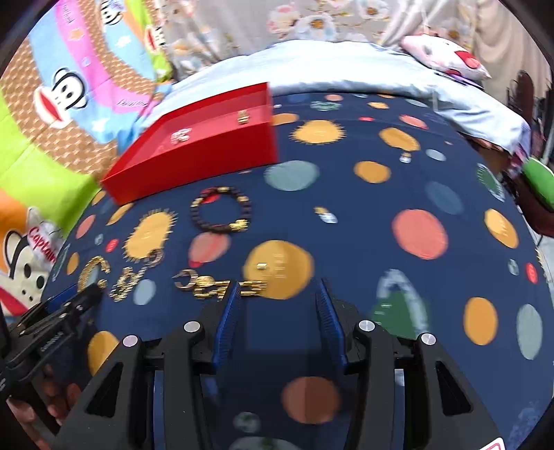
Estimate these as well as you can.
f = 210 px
- Depth comparison between pixel (398, 164) and pixel (293, 406): which is farther?
- Pixel (398, 164).
- dist pixel (398, 164) to pixel (293, 406)? Roughly is fine.
- ~233 millimeters.
- Can you tell me whether pixel (332, 387) or pixel (252, 51) is closer to the camera?
- Pixel (332, 387).
- depth from camera for pixel (408, 371)
Roughly is fine.
- ~60 millimeters.
- what depth is pixel (223, 166) at
Roughly is fine.
- ~221 millimeters.
